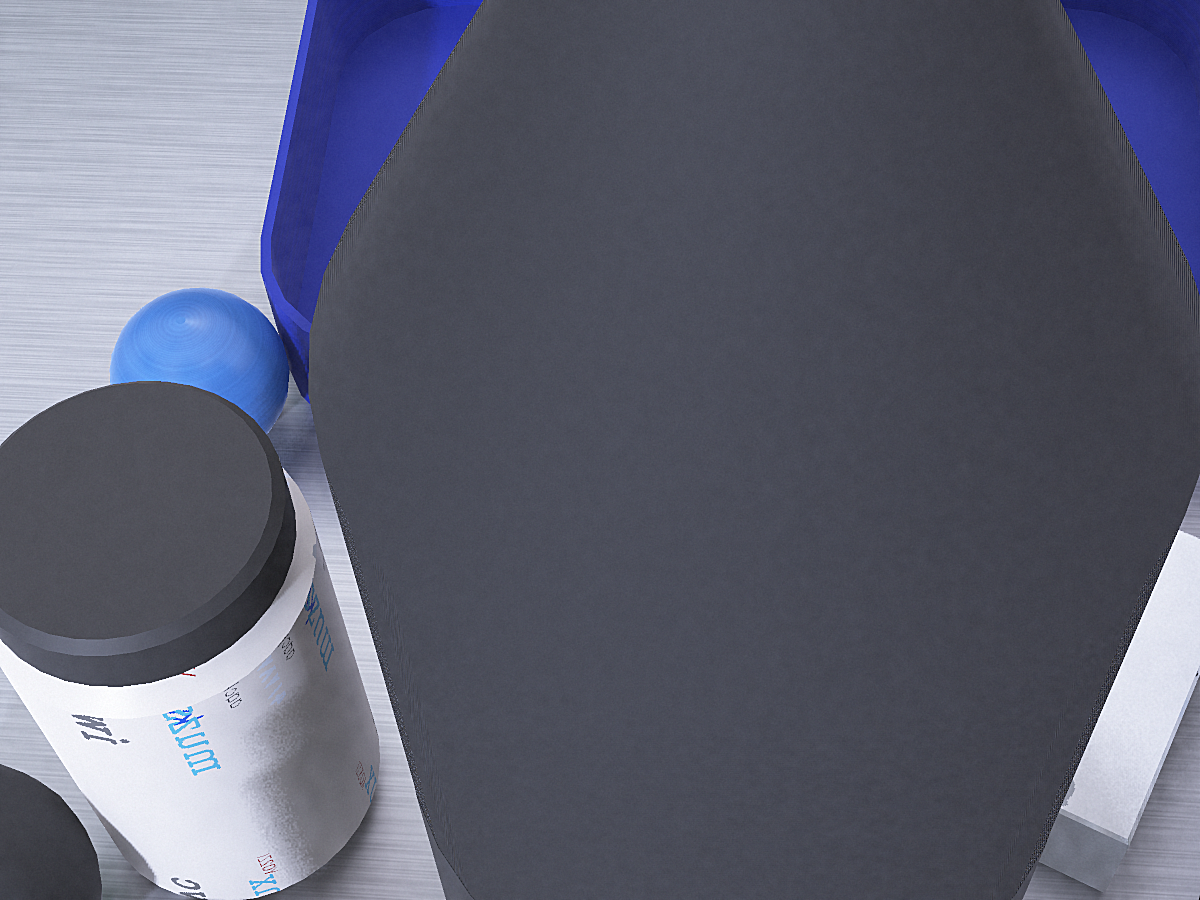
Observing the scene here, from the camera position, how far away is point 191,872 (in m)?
0.371

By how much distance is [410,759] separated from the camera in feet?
0.717

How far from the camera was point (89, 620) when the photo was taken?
30.2 centimetres

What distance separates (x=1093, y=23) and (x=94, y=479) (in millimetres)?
340

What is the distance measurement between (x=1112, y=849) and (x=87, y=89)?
355 mm

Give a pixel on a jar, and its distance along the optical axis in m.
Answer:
(182, 638), 0.302 m

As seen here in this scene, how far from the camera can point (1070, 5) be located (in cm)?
53.3

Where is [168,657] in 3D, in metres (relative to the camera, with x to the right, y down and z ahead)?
(-0.072, 0.035, 0.305)

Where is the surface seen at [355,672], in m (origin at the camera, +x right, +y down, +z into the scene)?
(-0.050, 0.045, 0.373)

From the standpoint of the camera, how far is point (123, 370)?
1.408 ft

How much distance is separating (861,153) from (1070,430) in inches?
1.33

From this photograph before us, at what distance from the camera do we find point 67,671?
0.306 metres

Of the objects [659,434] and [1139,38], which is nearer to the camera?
[659,434]

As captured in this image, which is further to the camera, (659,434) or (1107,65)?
(1107,65)

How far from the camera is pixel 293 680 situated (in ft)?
1.090

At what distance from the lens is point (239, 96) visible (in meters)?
0.529

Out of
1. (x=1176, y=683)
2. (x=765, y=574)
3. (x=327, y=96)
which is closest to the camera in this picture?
(x=765, y=574)

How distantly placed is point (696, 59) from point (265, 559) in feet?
0.647
